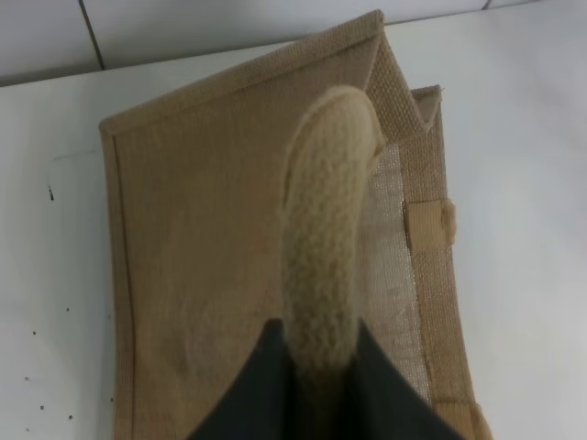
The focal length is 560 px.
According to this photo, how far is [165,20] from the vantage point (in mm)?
516

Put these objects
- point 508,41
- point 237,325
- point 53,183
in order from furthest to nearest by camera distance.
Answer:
point 508,41 > point 53,183 > point 237,325

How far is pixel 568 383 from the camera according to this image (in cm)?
50.8

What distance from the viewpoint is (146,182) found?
458mm

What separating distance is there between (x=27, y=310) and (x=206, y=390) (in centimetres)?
17.5

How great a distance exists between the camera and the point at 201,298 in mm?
424

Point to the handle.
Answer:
(326, 247)

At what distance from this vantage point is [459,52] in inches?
22.72

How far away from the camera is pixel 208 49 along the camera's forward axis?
55.8 centimetres

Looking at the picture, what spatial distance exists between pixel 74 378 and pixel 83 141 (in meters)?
0.21

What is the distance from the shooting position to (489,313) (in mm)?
514

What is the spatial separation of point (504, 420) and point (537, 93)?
323 millimetres

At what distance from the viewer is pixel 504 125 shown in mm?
562

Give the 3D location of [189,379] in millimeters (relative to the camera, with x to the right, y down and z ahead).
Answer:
(-79, 124, 426)

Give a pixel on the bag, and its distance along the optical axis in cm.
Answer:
[202,257], 42.7 cm

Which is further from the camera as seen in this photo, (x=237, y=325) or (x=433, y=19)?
(x=433, y=19)

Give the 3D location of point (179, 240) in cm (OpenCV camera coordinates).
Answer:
(-9.0, 1.9, 43.8)

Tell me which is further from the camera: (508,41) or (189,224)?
(508,41)

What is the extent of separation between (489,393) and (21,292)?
0.41 metres
